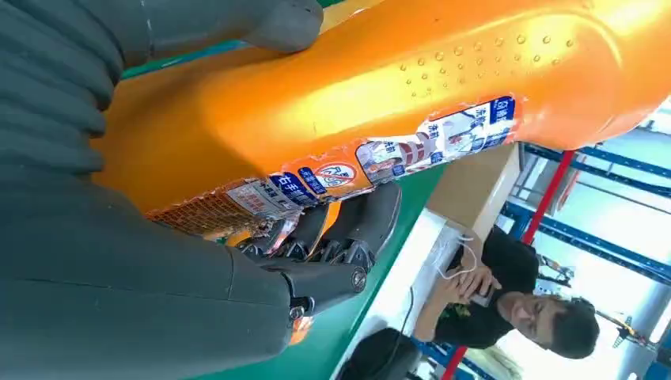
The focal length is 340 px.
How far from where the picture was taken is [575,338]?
1063 mm

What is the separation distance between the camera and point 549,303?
115.5cm

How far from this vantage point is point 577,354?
105.8 cm

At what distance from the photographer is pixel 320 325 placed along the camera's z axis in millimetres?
687

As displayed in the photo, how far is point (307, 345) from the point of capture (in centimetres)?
68.0

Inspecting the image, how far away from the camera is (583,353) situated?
3.448ft

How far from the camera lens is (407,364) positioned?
925mm

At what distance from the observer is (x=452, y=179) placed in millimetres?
806

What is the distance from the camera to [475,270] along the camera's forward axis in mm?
1100
